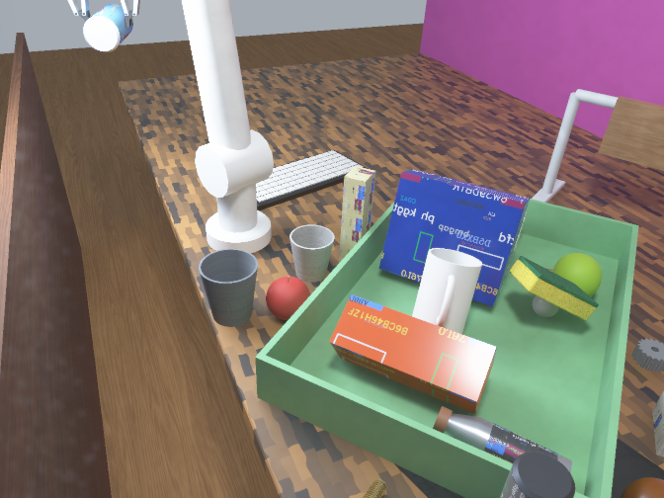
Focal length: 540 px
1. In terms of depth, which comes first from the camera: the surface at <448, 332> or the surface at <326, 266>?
the surface at <448, 332>
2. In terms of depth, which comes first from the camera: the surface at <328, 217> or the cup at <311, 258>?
the cup at <311, 258>
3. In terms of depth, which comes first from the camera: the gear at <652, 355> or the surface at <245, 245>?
the gear at <652, 355>
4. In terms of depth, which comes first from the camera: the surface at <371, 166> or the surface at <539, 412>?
the surface at <539, 412>
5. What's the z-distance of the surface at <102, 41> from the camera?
0.997 m
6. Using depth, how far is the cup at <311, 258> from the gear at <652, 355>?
0.510 m
